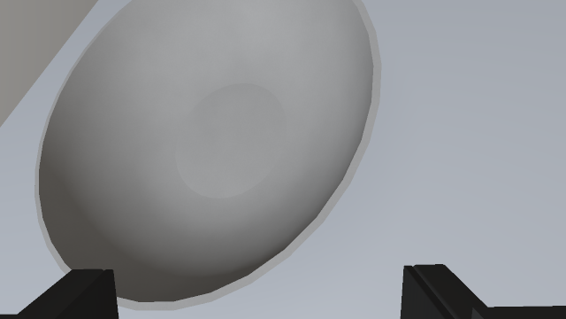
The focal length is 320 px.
how far away is the bowl at (205,142) from the camera in this shot
A: 11 centimetres
B: 20 centimetres
B: 20 centimetres

depth from camera for point (550,33)
A: 22 centimetres
B: 15 centimetres
C: 11 centimetres
B: 15 centimetres

What is the distance between the camera and point (460,72)?
A: 23 centimetres
B: 12 centimetres
C: 16 centimetres
C: 16 centimetres

Can you tell how far point (121,144) is from the camera?
A: 13 centimetres
B: 20 centimetres
B: 20 centimetres

Is point (385,28) more distant from the camera than 9 centimetres?
A: Yes
B: No
A: Yes

Compute the depth of point (177,318) in camera coordinates.
A: 17 centimetres
B: 71 centimetres
C: 8 centimetres
D: 35 centimetres
A: 17 centimetres

Tell me the distance from the viewpoint to point (172,190).
A: 19 centimetres
B: 29 centimetres
C: 44 centimetres
A: 19 centimetres

In this picture, how far from the camera is point (199,233)?
A: 17 centimetres
B: 30 centimetres
A: 17 centimetres

